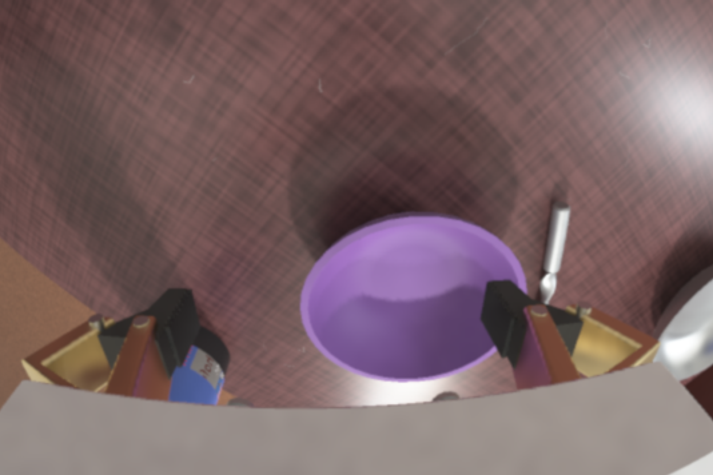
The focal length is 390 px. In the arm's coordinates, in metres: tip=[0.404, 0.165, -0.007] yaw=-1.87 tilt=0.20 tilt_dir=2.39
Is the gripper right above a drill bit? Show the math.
Drill bit: at (554, 248)
Spot straight below the gripper: (346, 243)
Gap right in the picture: about 0.089 m
Gap up in the picture: about -0.008 m
Picture right, in the arm's axes = (cos(yaw), sin(yaw)) = (cos(-1.87), sin(-1.87)) = (-0.295, -0.956)
Picture up, in the arm's axes = (-sin(yaw), cos(yaw)) = (0.956, -0.295)
Move = gap right * picture right + gap up * picture up = 0.089 * (-0.295, -0.956) + (-0.008) * (0.956, -0.295) = (-0.034, -0.083) m
Goal = tip + move = (0.404, 0.165) + (-0.034, -0.083) = (0.370, 0.082) m
Distance to move = sqrt((-0.034)^2 + (-0.083)^2) = 0.090 m
Lined up (within 0.02 m)? 0.090 >= 0.02, so no
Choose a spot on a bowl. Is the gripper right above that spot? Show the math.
Bowl: at (406, 296)
Spot straight below the gripper: (346, 243)
Gap right in the picture: about 0.026 m
Gap up in the picture: about -0.039 m
Picture right, in the arm's axes = (cos(yaw), sin(yaw)) = (cos(-1.87), sin(-1.87)) = (-0.295, -0.956)
Picture up, in the arm's axes = (-sin(yaw), cos(yaw)) = (0.956, -0.295)
Move = gap right * picture right + gap up * picture up = 0.026 * (-0.295, -0.956) + (-0.039) * (0.956, -0.295) = (-0.045, -0.013) m
Goal = tip + move = (0.404, 0.165) + (-0.045, -0.013) = (0.359, 0.152) m
Distance to move = sqrt((-0.045)^2 + (-0.013)^2) = 0.047 m
Lined up (within 0.02 m)? 0.047 >= 0.02, so no
